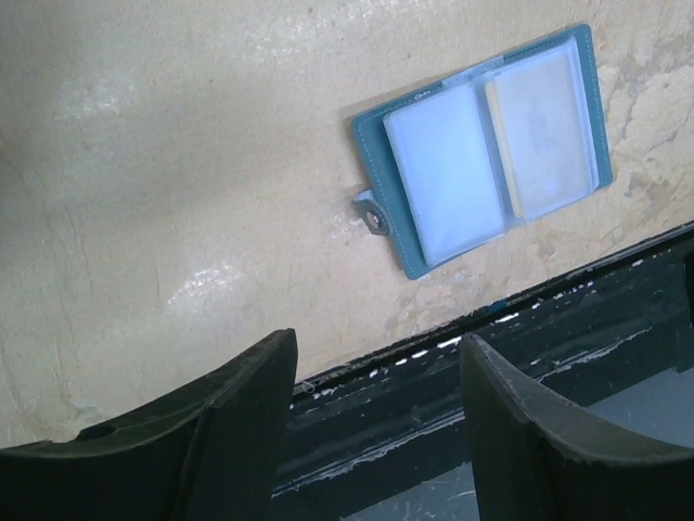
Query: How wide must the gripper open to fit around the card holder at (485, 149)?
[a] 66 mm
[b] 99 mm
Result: b
